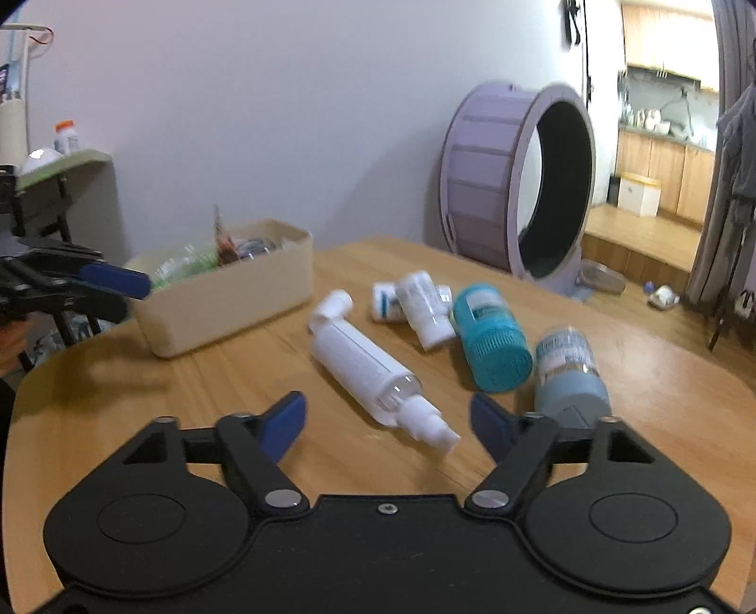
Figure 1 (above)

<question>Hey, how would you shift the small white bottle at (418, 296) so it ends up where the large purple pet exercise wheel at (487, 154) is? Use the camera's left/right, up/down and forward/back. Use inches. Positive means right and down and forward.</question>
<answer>11.0, -18.6, 26.9</answer>
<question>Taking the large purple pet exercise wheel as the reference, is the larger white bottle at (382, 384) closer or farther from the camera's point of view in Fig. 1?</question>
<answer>closer</answer>
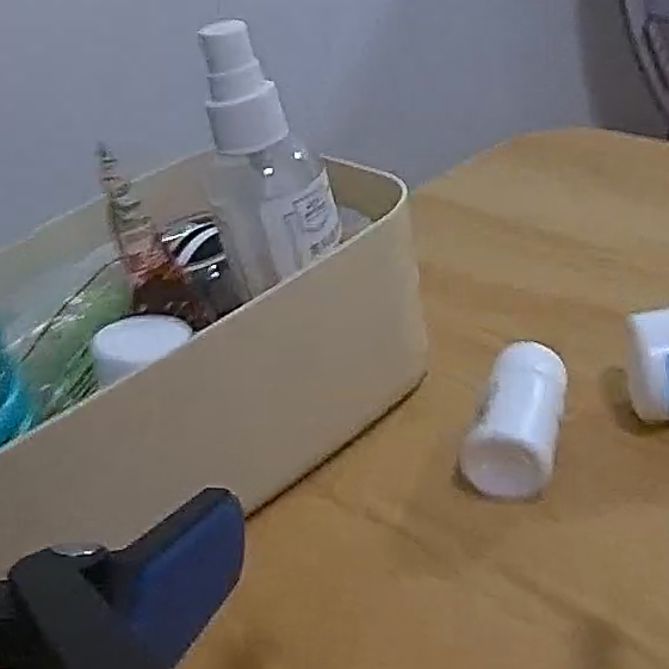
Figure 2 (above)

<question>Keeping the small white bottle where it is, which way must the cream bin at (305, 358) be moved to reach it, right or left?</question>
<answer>right</answer>
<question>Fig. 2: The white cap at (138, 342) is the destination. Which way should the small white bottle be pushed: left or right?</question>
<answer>left</answer>
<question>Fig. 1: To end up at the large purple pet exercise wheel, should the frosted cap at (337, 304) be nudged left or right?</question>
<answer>right</answer>
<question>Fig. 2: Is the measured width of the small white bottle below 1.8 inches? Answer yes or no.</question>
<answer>yes</answer>
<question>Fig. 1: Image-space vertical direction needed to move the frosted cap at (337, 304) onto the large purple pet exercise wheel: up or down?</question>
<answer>up</answer>
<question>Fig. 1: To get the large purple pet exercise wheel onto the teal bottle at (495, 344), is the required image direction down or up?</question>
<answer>down</answer>
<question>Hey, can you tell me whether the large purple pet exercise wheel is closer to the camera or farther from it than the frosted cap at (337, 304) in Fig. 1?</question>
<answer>farther</answer>
